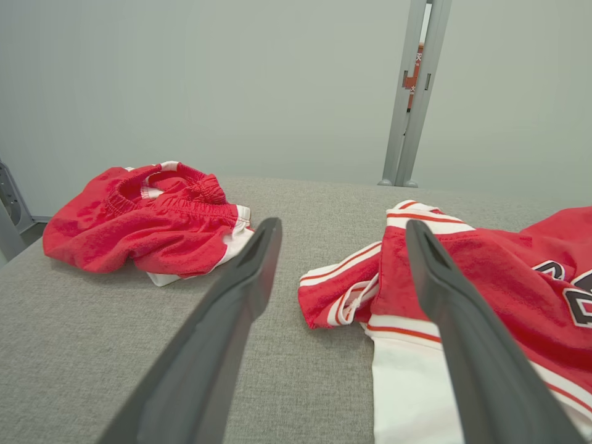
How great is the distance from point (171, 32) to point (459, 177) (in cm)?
73.4

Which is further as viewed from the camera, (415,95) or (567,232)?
(415,95)

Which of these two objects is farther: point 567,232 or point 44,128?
point 44,128

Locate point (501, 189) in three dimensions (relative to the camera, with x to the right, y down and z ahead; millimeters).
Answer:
(542, -85, 728)

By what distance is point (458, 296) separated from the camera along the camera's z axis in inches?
2.73

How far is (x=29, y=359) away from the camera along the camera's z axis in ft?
0.71

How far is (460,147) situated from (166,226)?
0.68 m

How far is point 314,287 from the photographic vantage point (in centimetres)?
22.6

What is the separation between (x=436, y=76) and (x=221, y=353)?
0.72 metres

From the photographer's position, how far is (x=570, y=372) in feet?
0.56

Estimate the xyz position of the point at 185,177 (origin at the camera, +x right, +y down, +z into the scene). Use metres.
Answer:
(-0.119, -0.049, 0.341)

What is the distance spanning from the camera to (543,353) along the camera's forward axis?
18.0 centimetres

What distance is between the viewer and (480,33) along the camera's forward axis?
0.56 metres

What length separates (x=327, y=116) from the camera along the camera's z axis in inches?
26.72

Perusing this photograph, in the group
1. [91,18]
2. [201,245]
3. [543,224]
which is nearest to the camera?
[201,245]

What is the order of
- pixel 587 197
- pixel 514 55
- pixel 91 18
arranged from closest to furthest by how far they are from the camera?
pixel 514 55, pixel 91 18, pixel 587 197

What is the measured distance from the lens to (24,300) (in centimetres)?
26.5

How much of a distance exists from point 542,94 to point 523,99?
45 millimetres

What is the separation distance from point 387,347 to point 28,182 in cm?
100.1

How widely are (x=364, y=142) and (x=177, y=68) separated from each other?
43.9cm

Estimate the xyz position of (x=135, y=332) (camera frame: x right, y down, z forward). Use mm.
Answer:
(-113, 79, 229)

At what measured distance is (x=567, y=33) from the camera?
0.53m

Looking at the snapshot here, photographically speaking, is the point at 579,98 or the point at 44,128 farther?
the point at 44,128
